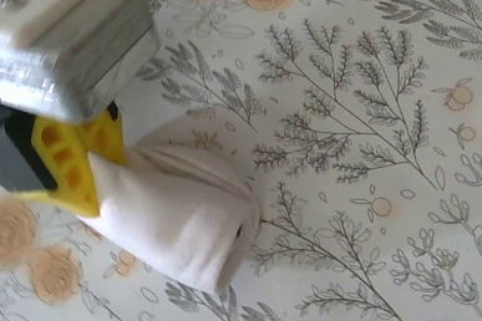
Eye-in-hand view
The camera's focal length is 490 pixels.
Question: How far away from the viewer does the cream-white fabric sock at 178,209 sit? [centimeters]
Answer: 21.7

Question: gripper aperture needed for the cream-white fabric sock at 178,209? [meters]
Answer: 0.086

